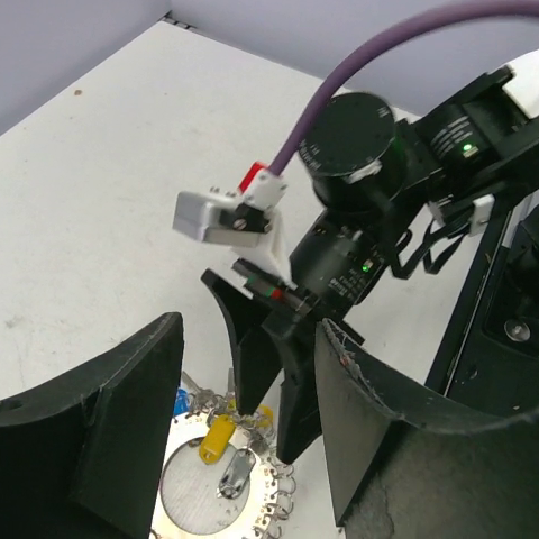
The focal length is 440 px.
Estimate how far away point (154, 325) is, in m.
0.132
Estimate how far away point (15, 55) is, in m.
0.646
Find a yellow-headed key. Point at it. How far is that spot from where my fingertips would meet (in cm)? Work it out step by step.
Where the fingertips would meet: pixel (246, 325), depth: about 14.9 cm
Yellow-headed key: pixel (215, 442), depth: about 43.0 cm
Ahead = object depth - fingertip depth = 43.0 - 14.9 = 28.1 cm
Right of the fingertips: about -4.0 cm
Down from the fingertips: about 14.7 cm
Total distance = sqrt(ahead^2 + right^2 + down^2) = sqrt(28.1^2 + (-4.0)^2 + 14.7^2) = 32.0 cm
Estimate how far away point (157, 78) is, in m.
0.761
